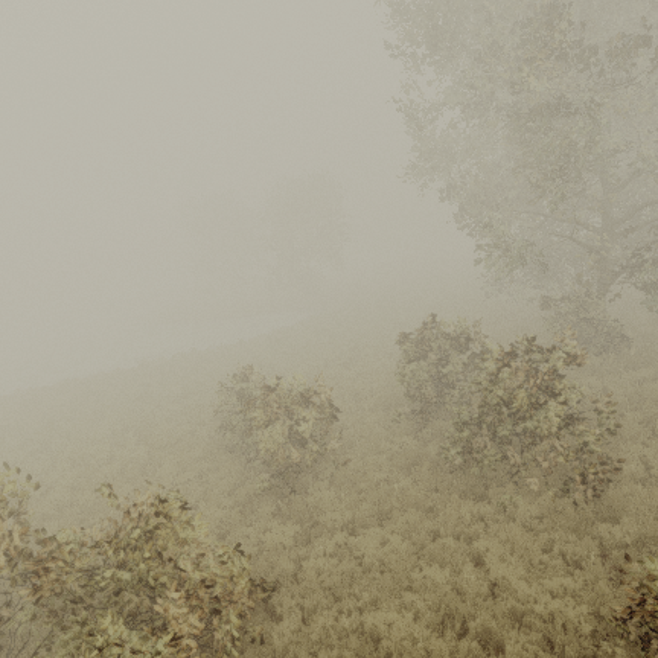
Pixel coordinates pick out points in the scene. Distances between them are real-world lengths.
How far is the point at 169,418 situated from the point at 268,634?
1163 centimetres

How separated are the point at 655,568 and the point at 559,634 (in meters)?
2.20

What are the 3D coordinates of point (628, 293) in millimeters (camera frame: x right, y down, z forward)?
(15565, -1885, 25634)

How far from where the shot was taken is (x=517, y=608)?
22.8 feet

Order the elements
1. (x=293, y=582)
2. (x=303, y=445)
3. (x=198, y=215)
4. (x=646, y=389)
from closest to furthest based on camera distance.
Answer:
(x=293, y=582) < (x=303, y=445) < (x=646, y=389) < (x=198, y=215)

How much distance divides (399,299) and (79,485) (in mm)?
26381

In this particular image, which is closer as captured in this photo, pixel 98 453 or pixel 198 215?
pixel 98 453

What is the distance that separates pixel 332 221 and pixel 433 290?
11.4m

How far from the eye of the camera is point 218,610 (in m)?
5.95

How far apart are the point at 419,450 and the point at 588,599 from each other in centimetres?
519

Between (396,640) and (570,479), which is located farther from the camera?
(570,479)

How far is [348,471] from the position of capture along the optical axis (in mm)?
10984

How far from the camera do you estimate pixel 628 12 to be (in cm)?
1732

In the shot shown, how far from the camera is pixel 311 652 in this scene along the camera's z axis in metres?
6.93

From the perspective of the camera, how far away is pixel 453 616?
686cm

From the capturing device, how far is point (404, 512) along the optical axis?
9.38 metres

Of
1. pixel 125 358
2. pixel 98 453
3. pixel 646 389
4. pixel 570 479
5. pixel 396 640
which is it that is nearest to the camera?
pixel 396 640

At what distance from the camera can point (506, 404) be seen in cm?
996

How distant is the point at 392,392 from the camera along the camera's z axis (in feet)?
53.7

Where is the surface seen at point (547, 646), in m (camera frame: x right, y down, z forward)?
(2.88, 4.19, 6.59)

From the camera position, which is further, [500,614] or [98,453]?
[98,453]
